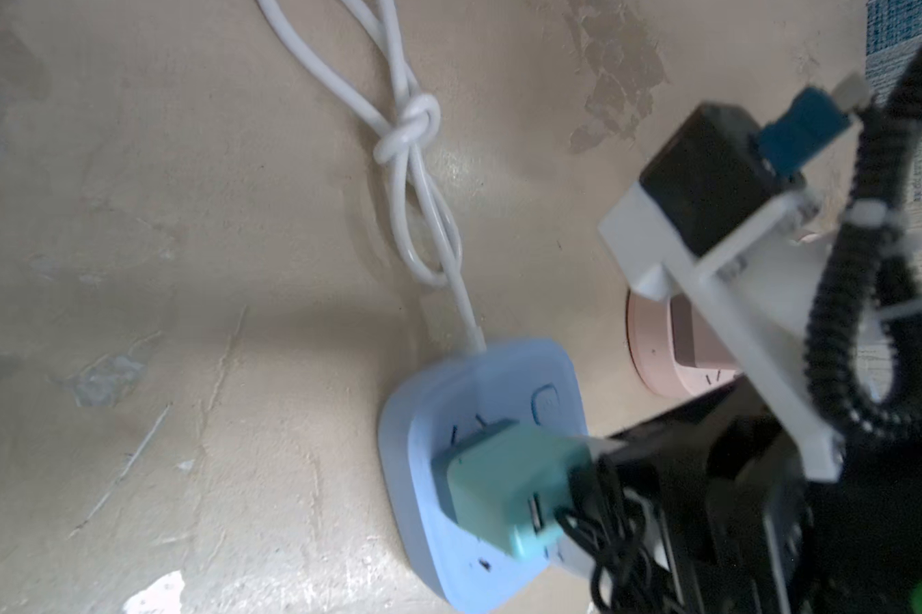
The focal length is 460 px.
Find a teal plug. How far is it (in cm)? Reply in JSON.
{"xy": [502, 492], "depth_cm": 15.5}
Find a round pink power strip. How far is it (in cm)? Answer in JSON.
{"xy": [654, 354], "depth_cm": 29.5}
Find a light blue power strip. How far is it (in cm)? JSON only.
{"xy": [421, 452], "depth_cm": 17.8}
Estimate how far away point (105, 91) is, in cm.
13.2
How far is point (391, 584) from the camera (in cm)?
20.1
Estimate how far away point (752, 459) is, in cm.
12.4
